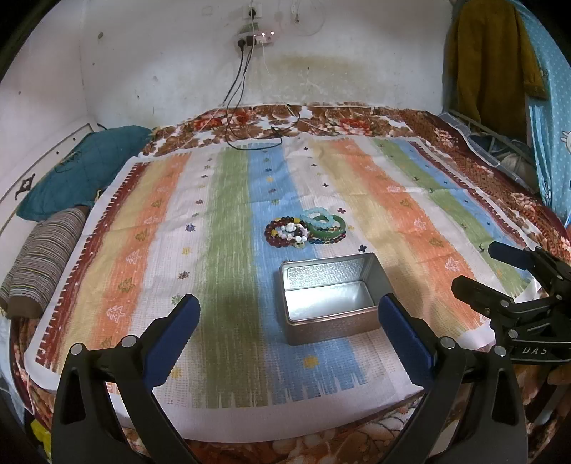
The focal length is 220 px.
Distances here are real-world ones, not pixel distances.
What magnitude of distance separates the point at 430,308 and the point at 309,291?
0.673 feet

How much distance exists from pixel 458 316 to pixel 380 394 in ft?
0.629

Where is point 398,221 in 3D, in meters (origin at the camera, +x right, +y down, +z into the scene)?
(0.248, -0.031, 0.453)

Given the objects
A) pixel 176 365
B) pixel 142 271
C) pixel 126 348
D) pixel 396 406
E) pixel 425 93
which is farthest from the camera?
pixel 425 93

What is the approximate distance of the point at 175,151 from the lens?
74.8cm

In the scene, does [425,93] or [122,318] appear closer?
[122,318]

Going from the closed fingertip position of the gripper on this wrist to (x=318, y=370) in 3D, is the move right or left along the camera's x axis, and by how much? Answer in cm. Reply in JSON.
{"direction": "right", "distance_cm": 3.7}

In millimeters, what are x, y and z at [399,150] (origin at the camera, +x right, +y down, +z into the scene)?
(445, -346, 760)

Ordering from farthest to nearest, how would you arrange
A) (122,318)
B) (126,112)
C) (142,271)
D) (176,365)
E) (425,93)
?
(425,93)
(126,112)
(142,271)
(122,318)
(176,365)

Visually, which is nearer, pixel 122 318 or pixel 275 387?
pixel 275 387

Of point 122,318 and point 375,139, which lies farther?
point 375,139

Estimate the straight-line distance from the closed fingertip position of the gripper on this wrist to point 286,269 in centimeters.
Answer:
16.6

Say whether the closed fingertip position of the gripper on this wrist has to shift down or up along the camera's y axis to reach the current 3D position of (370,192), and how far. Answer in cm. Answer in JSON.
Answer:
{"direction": "up", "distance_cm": 14.4}

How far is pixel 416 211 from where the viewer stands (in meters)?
0.481

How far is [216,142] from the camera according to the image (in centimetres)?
78.2

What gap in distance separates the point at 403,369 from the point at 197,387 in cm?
26.6

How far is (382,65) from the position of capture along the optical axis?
0.832m

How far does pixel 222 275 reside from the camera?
351 millimetres

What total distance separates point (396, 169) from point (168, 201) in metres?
0.699

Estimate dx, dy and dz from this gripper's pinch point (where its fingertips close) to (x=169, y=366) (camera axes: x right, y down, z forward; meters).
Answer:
(-0.050, 0.020, -0.061)

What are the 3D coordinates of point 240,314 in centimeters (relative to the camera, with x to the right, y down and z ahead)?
(-7.0, 11.5, 29.9)

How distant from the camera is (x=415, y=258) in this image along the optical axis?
0.374 m

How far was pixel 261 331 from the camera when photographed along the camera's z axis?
28.1cm

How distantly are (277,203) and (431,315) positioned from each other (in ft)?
1.278

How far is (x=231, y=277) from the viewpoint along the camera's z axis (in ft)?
1.143

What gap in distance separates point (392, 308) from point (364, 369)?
197 millimetres

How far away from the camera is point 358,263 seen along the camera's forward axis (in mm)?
313
